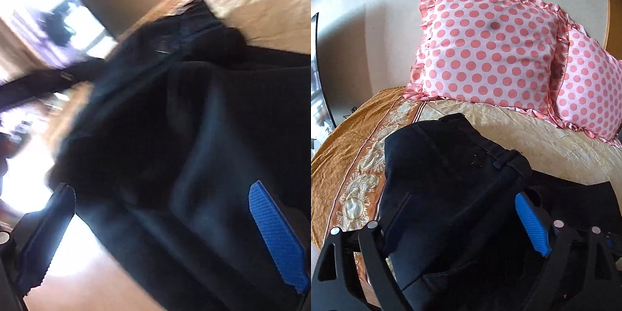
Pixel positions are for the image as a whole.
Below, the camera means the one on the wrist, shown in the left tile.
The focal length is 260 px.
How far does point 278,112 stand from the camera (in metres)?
0.145

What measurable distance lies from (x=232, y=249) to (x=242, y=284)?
0.078ft

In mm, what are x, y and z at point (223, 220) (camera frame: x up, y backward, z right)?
(-41, -154, 42)

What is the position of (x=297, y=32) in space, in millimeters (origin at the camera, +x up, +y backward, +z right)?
(123, -214, 148)

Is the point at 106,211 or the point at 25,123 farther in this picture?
the point at 25,123

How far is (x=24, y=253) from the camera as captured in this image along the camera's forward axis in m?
0.070

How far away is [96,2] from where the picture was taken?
3.195 ft

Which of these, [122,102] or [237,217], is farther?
[122,102]

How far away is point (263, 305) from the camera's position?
4.16 inches

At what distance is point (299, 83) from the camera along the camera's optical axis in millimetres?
143

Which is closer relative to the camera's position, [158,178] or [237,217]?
[237,217]

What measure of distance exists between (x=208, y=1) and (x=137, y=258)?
0.448 meters

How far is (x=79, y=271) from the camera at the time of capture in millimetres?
1437

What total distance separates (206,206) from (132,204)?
0.068 metres

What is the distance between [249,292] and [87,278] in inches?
58.50

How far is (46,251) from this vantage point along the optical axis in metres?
0.082

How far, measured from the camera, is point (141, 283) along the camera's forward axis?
15.8 cm

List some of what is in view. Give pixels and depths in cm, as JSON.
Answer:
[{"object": "pants", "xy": [308, 136], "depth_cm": 13.2}]
